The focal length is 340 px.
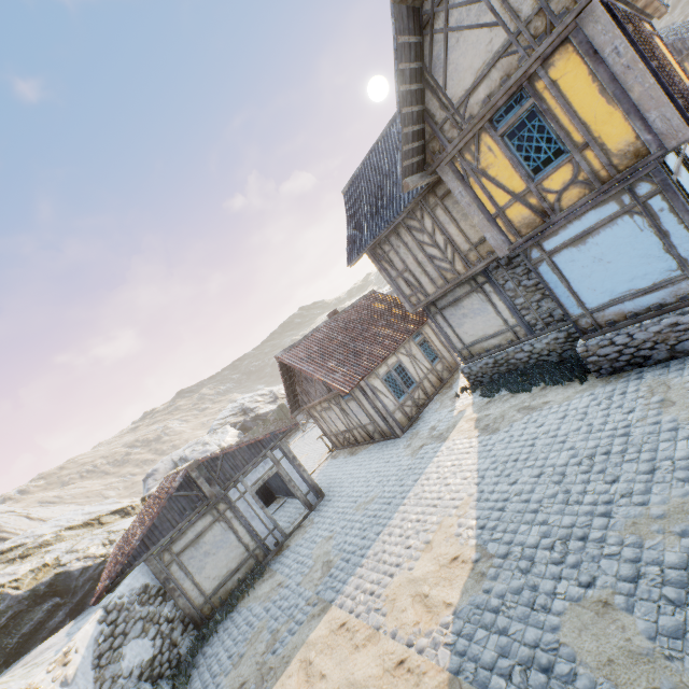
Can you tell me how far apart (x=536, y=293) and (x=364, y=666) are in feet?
33.9

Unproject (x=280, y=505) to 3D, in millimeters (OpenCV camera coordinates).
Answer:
(-3178, 7986, 17094)

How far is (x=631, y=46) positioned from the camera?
6320 millimetres

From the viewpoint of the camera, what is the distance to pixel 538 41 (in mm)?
6762

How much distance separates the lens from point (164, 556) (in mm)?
11125

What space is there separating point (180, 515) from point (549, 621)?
1106 centimetres

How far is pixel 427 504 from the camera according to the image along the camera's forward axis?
9094 millimetres

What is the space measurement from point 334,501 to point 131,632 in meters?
6.92

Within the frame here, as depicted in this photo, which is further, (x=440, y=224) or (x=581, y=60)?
(x=440, y=224)

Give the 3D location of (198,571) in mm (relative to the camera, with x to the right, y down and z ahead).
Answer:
(-4836, 7513, 11422)

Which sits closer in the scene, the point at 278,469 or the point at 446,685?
the point at 446,685

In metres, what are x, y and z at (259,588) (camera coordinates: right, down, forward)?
(-2.73, 7.87, 11.12)

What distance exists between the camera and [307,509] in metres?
13.9

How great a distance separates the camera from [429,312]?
1376 centimetres

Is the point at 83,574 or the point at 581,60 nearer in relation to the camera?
the point at 581,60

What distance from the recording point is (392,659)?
5863mm

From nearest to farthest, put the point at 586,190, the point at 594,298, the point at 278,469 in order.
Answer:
the point at 586,190, the point at 594,298, the point at 278,469

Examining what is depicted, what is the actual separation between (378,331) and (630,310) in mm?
10412

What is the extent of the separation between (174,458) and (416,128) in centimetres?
3616

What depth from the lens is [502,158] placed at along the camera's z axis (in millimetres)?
8242

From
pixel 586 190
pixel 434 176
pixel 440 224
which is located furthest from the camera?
pixel 440 224

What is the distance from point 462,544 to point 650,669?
3514mm

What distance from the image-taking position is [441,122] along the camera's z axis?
8609 mm
